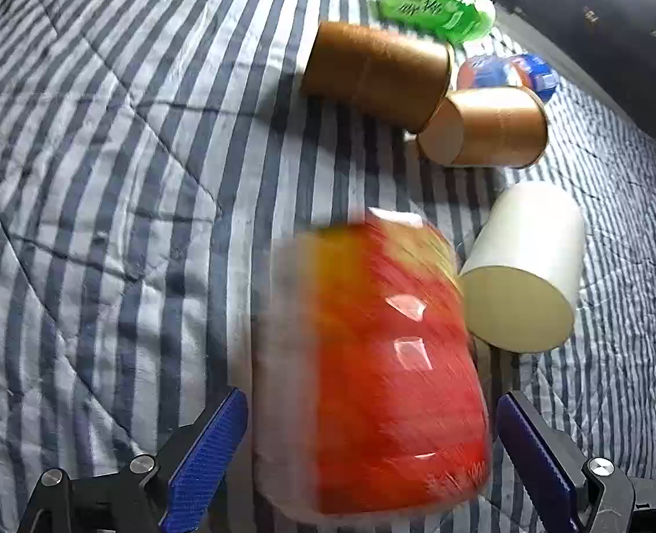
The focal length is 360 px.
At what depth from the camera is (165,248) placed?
0.166 metres

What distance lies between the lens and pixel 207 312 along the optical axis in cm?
16.3

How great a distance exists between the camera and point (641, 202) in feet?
1.450

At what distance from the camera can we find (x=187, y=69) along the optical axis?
0.681 ft

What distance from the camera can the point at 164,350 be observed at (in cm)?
15.0

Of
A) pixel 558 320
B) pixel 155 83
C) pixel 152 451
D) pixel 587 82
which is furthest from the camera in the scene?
pixel 587 82

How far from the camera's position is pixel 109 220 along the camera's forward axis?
0.523 ft

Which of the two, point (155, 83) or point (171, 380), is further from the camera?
point (155, 83)

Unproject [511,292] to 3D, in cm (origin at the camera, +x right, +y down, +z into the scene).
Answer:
(9.7, 1.3, 17.3)

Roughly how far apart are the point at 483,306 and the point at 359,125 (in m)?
0.150

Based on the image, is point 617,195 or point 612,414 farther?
point 617,195

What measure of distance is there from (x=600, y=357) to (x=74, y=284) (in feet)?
1.359

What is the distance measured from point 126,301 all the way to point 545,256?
0.212 meters

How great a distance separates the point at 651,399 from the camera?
0.967 ft

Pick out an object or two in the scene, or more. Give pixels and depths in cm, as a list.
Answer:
- cream cup [524,266]: 16.1 cm
- red-labelled bottle [378,366]: 10.1 cm

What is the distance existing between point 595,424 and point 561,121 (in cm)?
40.1

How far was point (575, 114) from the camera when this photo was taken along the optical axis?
0.434 meters

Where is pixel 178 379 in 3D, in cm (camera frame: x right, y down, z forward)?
(-6.9, 5.0, 14.8)
